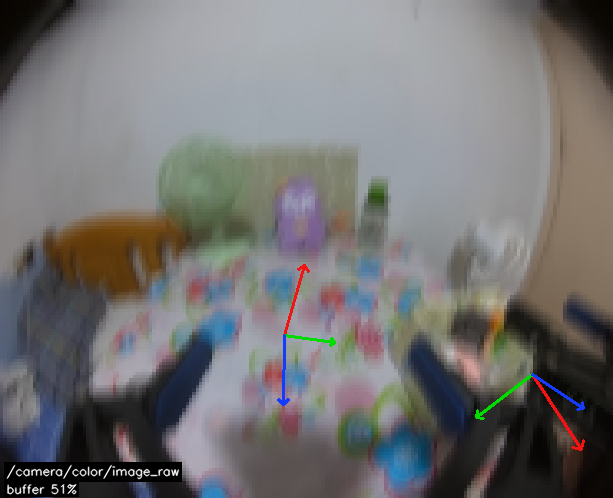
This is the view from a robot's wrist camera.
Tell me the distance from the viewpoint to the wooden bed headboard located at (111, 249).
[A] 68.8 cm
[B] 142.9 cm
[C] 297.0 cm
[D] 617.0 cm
[A]
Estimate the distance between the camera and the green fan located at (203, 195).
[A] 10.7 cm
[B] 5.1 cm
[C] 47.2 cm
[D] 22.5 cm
[C]
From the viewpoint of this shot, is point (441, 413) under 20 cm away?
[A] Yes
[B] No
[A]
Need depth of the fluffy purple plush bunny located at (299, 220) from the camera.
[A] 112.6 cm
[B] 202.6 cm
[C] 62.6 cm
[C]
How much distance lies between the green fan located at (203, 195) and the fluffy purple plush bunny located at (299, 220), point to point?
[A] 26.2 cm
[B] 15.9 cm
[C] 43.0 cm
[A]
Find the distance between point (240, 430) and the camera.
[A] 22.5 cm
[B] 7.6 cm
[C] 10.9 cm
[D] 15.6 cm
[A]
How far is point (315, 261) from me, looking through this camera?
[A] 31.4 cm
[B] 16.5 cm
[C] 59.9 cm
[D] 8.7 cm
[C]
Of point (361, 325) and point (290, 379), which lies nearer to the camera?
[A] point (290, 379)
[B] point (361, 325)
[A]
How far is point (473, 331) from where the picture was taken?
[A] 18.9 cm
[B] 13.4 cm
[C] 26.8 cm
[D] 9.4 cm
[C]
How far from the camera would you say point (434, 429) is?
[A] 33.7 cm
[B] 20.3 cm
[B]
